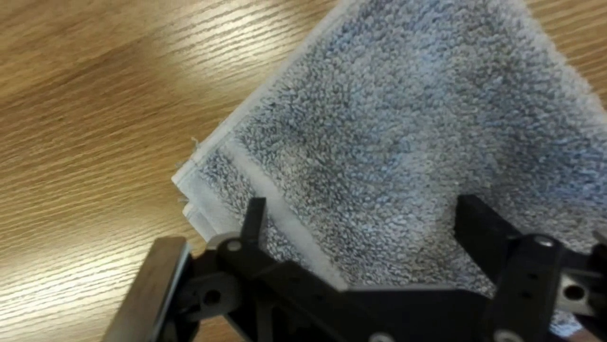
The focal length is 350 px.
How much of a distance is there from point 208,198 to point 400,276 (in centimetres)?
11.4

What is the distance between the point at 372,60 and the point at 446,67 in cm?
3.4

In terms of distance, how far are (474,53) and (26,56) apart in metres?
0.260

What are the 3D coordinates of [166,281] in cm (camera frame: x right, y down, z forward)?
(-3.8, 3.0, 9.5)

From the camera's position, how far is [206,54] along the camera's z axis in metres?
0.198

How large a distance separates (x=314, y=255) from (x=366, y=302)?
0.106 metres

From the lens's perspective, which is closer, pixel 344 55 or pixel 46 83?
pixel 344 55

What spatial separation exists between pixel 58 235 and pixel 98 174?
0.189 ft

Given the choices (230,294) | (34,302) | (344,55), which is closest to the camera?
(230,294)

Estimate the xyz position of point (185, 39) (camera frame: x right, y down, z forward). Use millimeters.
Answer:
(-68, -76, 199)

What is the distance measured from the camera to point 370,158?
180mm

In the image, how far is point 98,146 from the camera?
222 millimetres

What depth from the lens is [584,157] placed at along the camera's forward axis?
15.8cm

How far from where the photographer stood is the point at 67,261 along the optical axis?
0.242 metres

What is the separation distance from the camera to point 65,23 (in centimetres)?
21.1

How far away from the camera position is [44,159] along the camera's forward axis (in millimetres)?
230

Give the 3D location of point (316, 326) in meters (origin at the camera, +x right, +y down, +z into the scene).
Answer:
(0.003, 0.033, 0.076)

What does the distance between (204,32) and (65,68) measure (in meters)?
0.095

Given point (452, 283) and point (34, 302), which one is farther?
point (34, 302)

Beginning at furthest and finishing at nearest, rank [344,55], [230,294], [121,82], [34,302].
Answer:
1. [34,302]
2. [121,82]
3. [344,55]
4. [230,294]

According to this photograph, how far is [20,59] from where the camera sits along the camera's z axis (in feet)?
0.723

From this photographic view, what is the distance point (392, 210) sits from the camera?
0.182 meters

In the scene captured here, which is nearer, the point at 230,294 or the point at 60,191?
the point at 230,294
